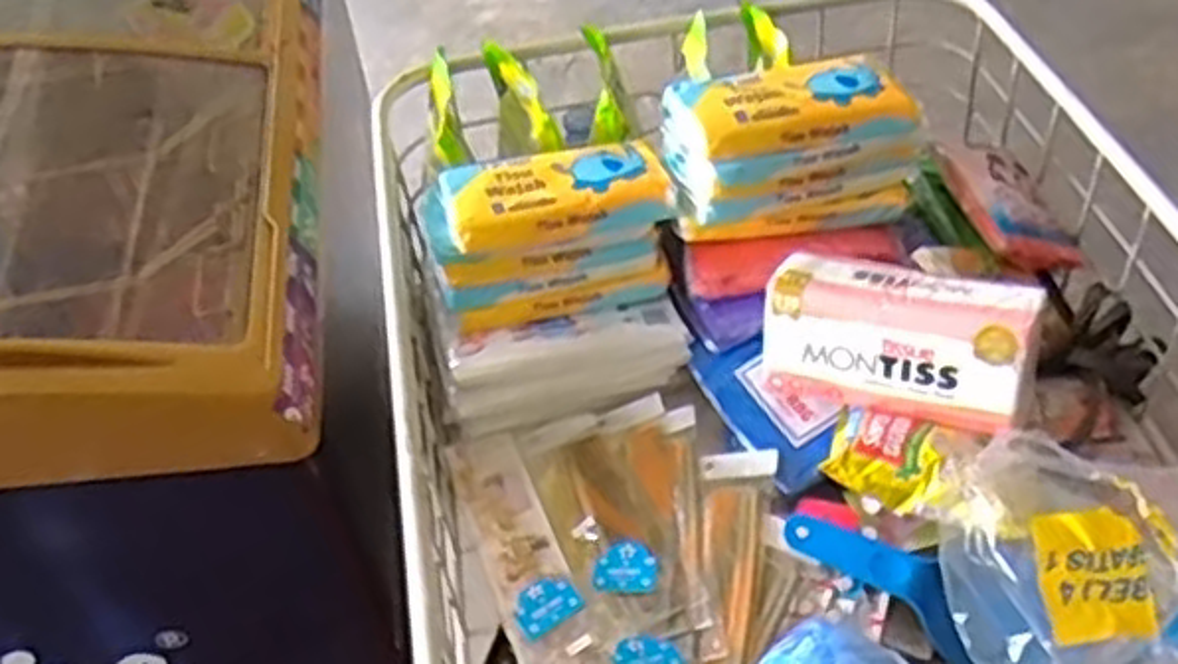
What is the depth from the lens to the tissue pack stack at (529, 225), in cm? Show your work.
Edge pixels: (420, 241), (676, 195)
Physical size across the line of sight ≈ 22.7 cm
Size in the image = √((676 − 420)² + (241 − 195)²) = 260 px
Focal length ≈ 1140 px
Depth = focal length × physical size / size in the image = 1140 × 22.7 / 260 = 99.5 cm
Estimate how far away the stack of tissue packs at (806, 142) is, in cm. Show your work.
Edge pixels: (663, 159), (920, 111)
Physical size across the line of sight ≈ 22.2 cm
Size in the image = √((920 − 663)² + (159 − 111)²) = 261 px
Depth = focal length × physical size / size in the image = 1140 × 22.2 / 261 = 97.0 cm
